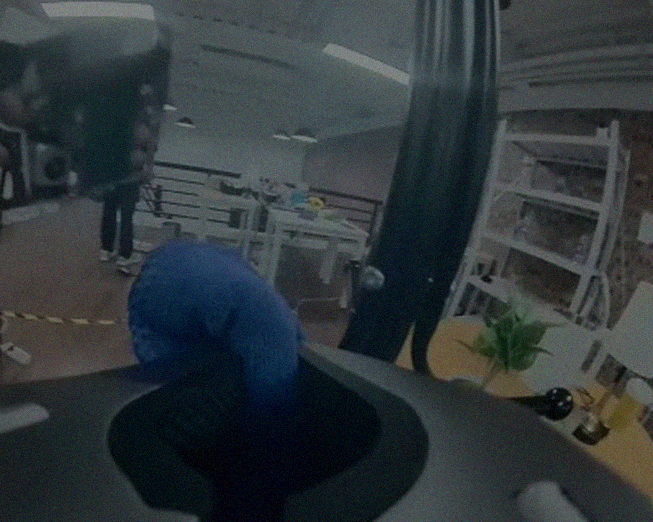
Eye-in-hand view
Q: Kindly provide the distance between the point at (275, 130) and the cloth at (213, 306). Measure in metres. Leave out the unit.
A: 4.908
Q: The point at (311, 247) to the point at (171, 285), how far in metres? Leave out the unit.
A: 3.944
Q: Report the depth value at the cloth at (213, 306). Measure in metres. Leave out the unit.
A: 0.083
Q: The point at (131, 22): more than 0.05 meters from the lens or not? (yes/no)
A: yes
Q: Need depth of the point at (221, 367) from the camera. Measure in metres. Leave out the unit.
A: 0.081
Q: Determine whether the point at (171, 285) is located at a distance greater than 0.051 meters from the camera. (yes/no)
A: yes
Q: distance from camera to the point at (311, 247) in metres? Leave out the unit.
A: 4.016
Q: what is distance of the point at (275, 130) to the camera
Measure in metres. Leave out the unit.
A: 4.216
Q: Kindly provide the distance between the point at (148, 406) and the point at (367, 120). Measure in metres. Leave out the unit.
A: 5.190
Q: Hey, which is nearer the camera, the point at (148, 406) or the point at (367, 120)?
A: point at (148, 406)
